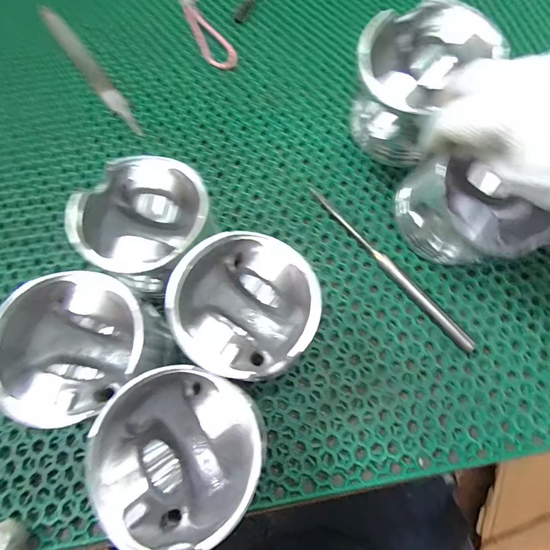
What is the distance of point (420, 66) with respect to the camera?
26.3 cm

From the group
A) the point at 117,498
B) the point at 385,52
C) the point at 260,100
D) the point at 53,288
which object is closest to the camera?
the point at 117,498

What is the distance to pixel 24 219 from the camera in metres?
0.31

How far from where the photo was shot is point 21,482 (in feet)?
0.79

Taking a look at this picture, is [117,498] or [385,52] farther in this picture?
[385,52]

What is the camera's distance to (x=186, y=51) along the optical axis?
15.15 inches

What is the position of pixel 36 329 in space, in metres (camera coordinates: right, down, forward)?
(-0.156, 0.036, 0.228)

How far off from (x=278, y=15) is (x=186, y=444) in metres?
0.46

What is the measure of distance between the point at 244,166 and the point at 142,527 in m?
0.28

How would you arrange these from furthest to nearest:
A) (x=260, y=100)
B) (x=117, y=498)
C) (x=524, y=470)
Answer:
1. (x=524, y=470)
2. (x=260, y=100)
3. (x=117, y=498)

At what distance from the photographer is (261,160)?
33.1cm

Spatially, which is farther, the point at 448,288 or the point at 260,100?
the point at 260,100

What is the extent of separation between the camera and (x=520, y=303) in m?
0.28

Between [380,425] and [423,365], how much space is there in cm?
5.6

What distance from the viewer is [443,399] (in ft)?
0.84

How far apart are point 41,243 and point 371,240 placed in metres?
0.29

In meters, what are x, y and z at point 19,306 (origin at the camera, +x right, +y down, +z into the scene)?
(-0.156, 0.019, 0.212)

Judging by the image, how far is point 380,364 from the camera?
26.4cm

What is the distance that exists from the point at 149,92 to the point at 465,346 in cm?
38.7

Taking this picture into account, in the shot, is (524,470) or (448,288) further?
(524,470)

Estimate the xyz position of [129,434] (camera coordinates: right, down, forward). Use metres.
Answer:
(-0.084, 0.092, 0.201)

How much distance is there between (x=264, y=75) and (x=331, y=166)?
136 millimetres

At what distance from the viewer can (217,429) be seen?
7.48 inches
